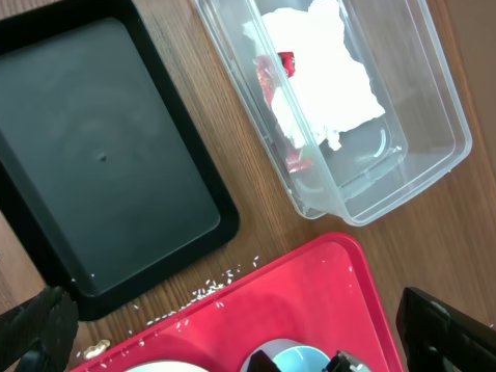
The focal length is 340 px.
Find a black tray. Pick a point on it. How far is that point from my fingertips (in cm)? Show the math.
Where the fingertips would meet: at (233, 305), depth ~ 9.5 cm
Black tray: at (48, 85), depth ~ 32.8 cm
Ahead = object depth - fingertip depth = 32.8 - 9.5 = 23.3 cm
Right of the fingertips ~ -18.5 cm
Down from the fingertips ~ -13.2 cm
Straight-line distance = sqrt(ahead**2 + right**2 + down**2) = sqrt(23.3**2 + (-18.5)**2 + (-13.2)**2) = 32.5 cm
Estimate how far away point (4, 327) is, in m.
0.07
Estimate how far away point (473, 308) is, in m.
0.52
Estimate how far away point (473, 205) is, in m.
0.52
